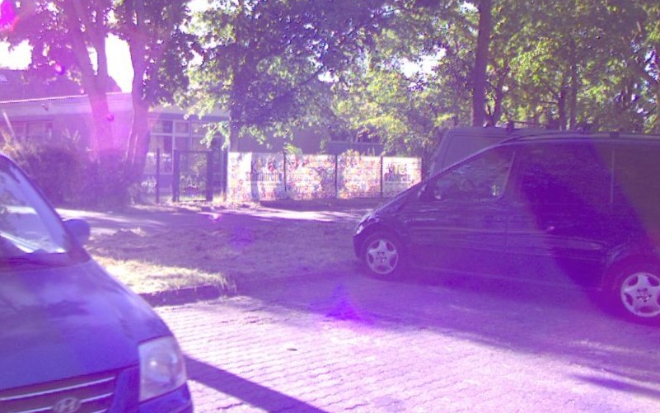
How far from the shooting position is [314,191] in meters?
26.5

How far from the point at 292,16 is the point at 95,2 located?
6095 mm

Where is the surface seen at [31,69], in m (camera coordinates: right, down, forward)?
(-8.13, -3.59, 21.30)

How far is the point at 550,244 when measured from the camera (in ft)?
30.3

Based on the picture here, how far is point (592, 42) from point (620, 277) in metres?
33.8

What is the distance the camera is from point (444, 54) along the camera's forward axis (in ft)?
126

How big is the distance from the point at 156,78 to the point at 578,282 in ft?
50.5

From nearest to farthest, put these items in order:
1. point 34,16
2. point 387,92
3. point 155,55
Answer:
point 34,16
point 155,55
point 387,92

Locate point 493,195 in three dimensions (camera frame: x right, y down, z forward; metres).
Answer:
(1.74, -0.13, 9.55)

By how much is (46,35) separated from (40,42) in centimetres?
28

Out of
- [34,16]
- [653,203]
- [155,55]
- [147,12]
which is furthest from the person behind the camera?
[147,12]

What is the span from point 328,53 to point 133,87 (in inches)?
220

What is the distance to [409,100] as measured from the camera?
3230 cm

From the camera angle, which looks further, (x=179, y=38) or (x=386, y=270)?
(x=179, y=38)

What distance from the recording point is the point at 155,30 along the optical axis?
23681 millimetres

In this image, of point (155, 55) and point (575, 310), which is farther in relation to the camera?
point (155, 55)

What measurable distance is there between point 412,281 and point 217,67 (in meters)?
15.3

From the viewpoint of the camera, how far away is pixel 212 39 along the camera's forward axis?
81.2 feet

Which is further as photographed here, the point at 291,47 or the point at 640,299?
the point at 291,47

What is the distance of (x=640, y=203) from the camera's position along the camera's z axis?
8780 millimetres

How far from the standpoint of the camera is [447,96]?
104ft

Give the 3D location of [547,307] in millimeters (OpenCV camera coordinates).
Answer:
(2118, 969, 8925)

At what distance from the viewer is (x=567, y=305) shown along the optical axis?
9.20 meters
